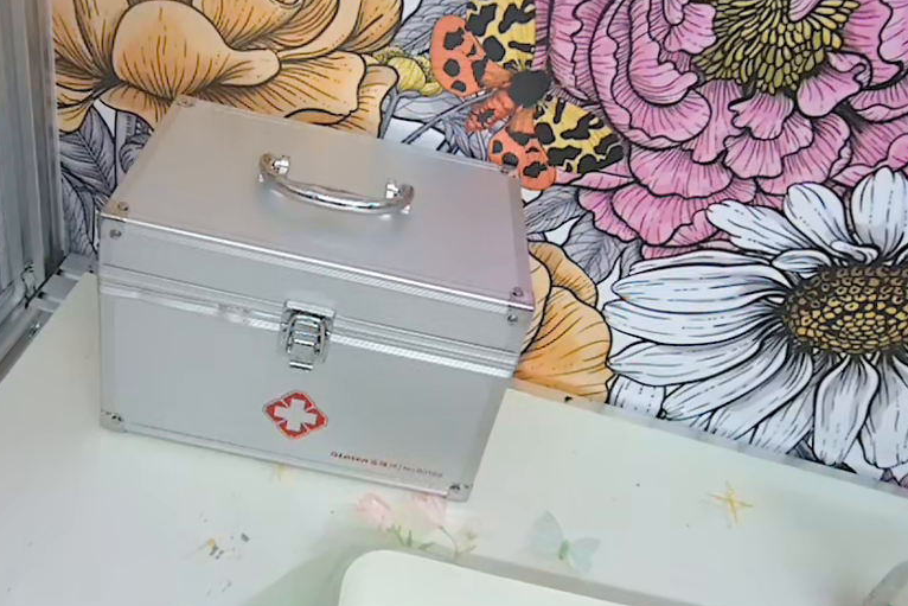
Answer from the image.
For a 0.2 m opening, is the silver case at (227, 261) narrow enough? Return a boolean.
False
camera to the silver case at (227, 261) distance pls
0.454 m
